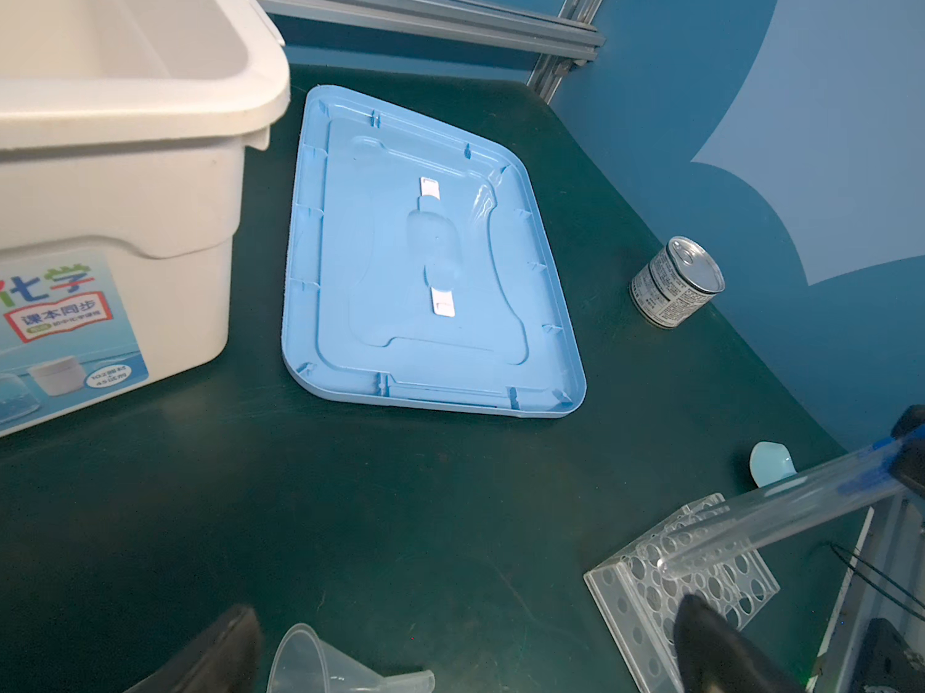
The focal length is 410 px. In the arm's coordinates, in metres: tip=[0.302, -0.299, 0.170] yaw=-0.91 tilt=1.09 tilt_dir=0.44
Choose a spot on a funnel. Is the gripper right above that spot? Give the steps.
Funnel: at (315, 680)
Going straight down, the gripper lands at: (343, 653)
Error right in the picture ≈ -0.012 m
Error up in the picture ≈ -0.011 m
Picture right, in the arm's axes = (cos(yaw), sin(yaw)) = (cos(-0.91), sin(-0.91)) = (0.614, -0.790)
Picture up, in the arm's axes = (-sin(yaw), cos(yaw)) = (0.790, 0.614)
Move = error right × picture right + error up × picture up = -0.012 × (0.614, -0.790) + (-0.011) × (0.790, 0.614) = (-0.016, 0.003) m
New position = tip + move = (0.302, -0.299) + (-0.016, 0.003) = (0.286, -0.296) m
Length of the move = √((-0.016)² + 0.003²) = 0.016 m
Lined up (within 0.02 m)? 0.016 < 0.02, so yes
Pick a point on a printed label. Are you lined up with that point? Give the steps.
Printed label: at (7, 341)
Going straight down, the gripper lands at: (343, 653)
Error right in the picture ≈ -0.146 m
Error up in the picture ≈ 0.086 m
Picture right, in the arm's axes = (cos(yaw), sin(yaw)) = (cos(-0.91), sin(-0.91)) = (0.614, -0.790)
Picture up, in the arm's axes = (-sin(yaw), cos(yaw)) = (0.790, 0.614)
Move = error right × picture right + error up × picture up = -0.146 × (0.614, -0.790) + 0.086 × (0.790, 0.614) = (-0.022, 0.168) m
New position = tip + move = (0.302, -0.299) + (-0.022, 0.168) = (0.280, -0.131) m
Length of the move = √((-0.022)² + 0.168²) = 0.169 m
Lined up (within 0.02 m)? 0.169 ≥ 0.02, so no
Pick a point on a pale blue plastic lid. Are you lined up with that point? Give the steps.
Pale blue plastic lid: at (389, 246)
Going straight down, the gripper lands at: (343, 653)
Error right in the picture ≈ -0.005 m, ignoring height (the point only appears right of the landing spot because of the viewpoint)
Error up in the picture ≈ 0.277 m
Picture right, in the arm's axes = (cos(yaw), sin(yaw)) = (cos(-0.91), sin(-0.91)) = (0.614, -0.790)
Picture up, in the arm's axes = (-sin(yaw), cos(yaw)) = (0.790, 0.614)
Move = error right × picture right + error up × picture up = -0.005 × (0.614, -0.790) + 0.277 × (0.790, 0.614) = (0.216, 0.174) m
New position = tip + move = (0.302, -0.299) + (0.216, 0.174) = (0.518, -0.125) m
Length of the move = √(0.216² + 0.174²) = 0.277 m
Lined up (within 0.02 m)? 0.277 ≥ 0.02, so no
